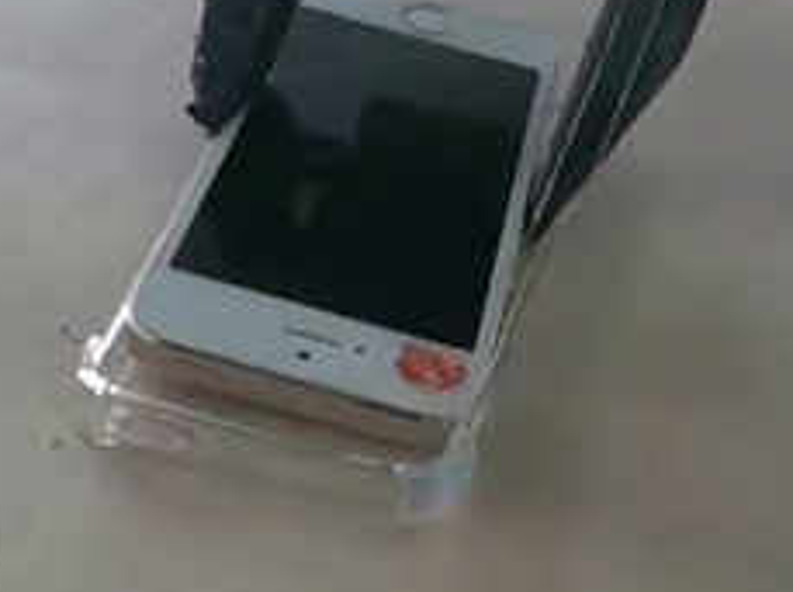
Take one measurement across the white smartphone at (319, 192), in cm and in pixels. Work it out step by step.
True span ≈ 5.5 cm
Opposite edges: (205, 160), (519, 248)
Apparent span = √((519 − 205)² + (248 − 160)²) = 326 px
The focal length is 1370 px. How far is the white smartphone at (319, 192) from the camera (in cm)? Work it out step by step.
Distance = focal length × true span ÷ apparent span = 1370 × 5.5 ÷ 326 = 23.1 cm
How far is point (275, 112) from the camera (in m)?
0.246
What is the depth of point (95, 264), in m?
0.225
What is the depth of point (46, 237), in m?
0.229
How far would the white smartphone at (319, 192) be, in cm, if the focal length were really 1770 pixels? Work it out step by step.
Distance = focal length × true span ÷ apparent span = 1770 × 5.5 ÷ 326 = 29.9 cm
